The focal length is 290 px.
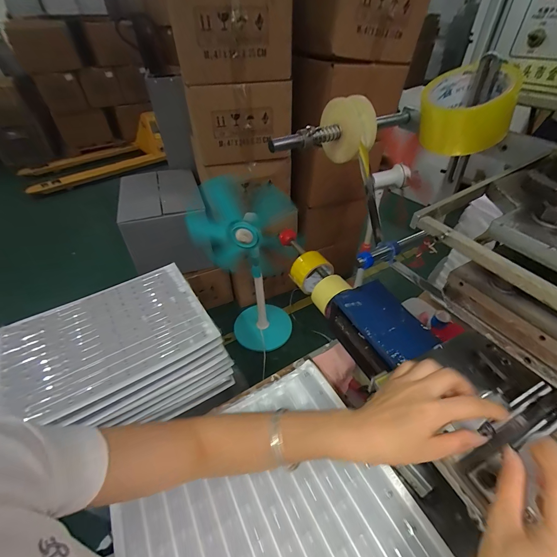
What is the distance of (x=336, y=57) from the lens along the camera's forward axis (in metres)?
0.932

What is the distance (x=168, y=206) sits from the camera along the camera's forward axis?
1.259 metres

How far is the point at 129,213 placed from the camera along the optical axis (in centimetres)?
123.8

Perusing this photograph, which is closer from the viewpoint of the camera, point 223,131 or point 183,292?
point 183,292

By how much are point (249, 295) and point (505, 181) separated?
1.260 metres

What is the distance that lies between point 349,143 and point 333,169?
0.807m

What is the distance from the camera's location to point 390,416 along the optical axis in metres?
0.265

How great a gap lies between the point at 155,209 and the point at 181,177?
9.71 inches

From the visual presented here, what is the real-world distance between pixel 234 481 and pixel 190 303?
1.600 feet

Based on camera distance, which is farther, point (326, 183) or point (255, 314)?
point (255, 314)

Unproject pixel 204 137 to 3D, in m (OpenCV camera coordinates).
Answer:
(-0.274, -0.521, 1.056)

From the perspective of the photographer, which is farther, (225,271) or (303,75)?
(225,271)

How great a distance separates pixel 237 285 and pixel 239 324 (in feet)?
0.631

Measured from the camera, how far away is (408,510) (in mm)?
347

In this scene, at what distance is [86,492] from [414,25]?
1390 millimetres

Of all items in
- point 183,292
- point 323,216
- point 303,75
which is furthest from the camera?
point 323,216

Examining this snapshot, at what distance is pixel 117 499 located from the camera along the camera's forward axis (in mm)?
260

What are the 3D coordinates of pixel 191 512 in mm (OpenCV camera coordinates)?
(-111, 297, 364)

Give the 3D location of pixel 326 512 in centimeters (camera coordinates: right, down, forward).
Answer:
(5.9, 29.2, 35.8)

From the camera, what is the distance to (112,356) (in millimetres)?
663

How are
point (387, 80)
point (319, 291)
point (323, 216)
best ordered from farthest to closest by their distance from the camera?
point (323, 216)
point (387, 80)
point (319, 291)

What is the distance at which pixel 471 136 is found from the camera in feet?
1.088

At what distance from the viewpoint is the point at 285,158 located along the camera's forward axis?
1093 millimetres
